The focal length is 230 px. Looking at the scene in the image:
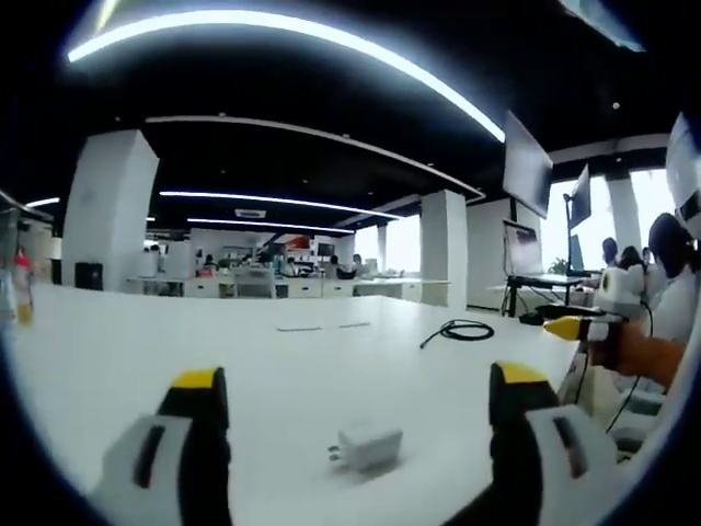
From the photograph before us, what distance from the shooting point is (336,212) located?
6.151 metres

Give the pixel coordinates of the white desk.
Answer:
(131, 351)

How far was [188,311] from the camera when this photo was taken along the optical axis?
671mm

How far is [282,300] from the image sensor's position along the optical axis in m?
1.148

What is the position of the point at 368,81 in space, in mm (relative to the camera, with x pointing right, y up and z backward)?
(148, 1936, -1924)

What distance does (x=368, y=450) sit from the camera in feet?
0.446

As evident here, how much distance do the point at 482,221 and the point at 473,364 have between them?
5.596 meters

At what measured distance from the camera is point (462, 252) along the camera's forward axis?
15.203ft

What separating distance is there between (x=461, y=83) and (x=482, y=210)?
393.0cm

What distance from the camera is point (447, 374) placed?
0.332 meters

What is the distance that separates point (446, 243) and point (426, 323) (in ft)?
13.779

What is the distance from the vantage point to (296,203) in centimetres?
536.7

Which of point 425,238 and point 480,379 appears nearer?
point 480,379

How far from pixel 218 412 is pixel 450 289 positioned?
4833 mm

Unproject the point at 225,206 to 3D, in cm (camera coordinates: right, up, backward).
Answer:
(-344.0, 145.8, -530.3)

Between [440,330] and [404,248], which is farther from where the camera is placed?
[404,248]

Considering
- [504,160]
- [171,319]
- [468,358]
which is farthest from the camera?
[504,160]

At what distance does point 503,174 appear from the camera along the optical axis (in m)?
0.672
